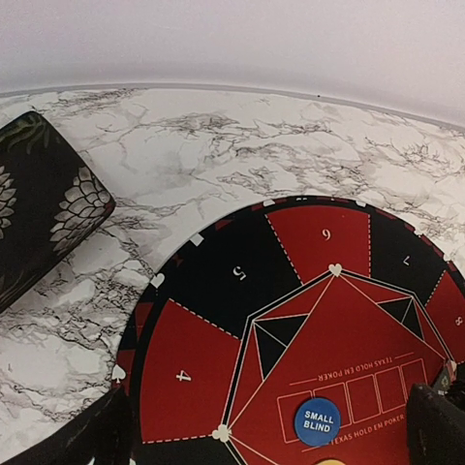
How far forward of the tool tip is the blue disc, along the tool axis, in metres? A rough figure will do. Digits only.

0.12

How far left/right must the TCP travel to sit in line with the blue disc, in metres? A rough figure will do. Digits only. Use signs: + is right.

0.05

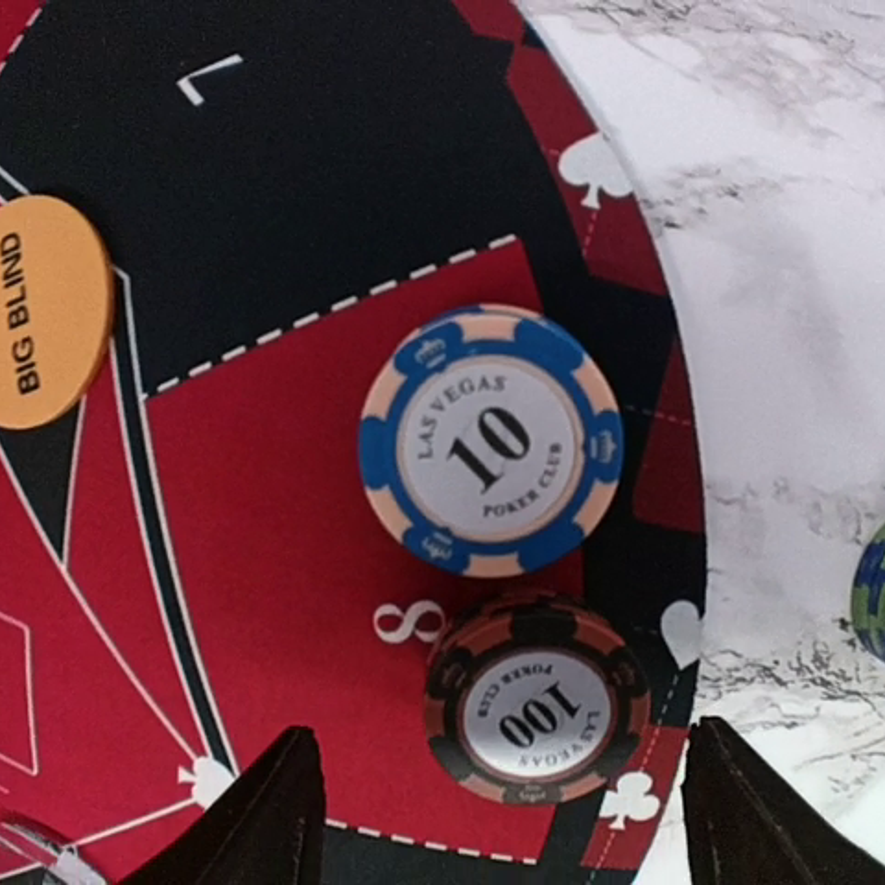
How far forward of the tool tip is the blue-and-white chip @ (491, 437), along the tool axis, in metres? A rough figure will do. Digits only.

0.02

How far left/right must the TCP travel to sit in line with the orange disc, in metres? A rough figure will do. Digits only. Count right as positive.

-0.10

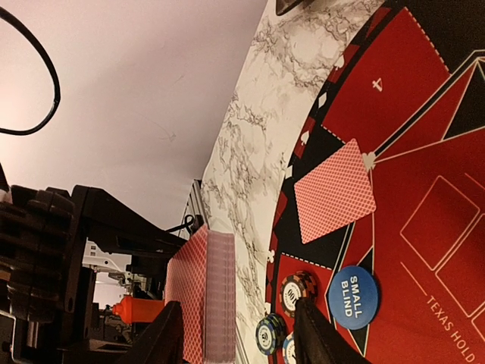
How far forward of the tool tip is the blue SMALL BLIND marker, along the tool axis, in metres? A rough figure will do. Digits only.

0.05

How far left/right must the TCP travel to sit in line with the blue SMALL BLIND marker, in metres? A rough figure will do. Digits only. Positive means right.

0.08

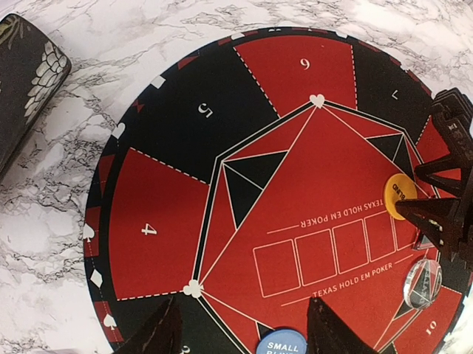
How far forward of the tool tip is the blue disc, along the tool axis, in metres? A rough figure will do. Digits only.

0.05

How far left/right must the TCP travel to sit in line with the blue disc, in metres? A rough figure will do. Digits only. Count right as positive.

0.04

